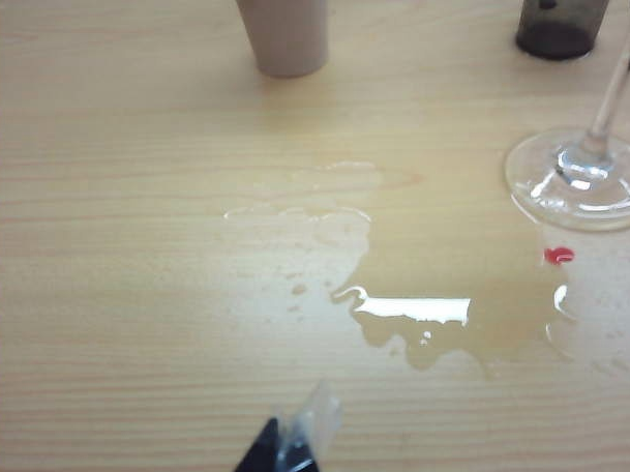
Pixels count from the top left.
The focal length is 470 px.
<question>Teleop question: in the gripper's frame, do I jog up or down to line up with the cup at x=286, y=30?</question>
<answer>up</answer>
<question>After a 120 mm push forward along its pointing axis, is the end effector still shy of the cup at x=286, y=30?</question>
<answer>yes</answer>
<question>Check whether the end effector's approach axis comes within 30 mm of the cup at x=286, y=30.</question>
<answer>no</answer>
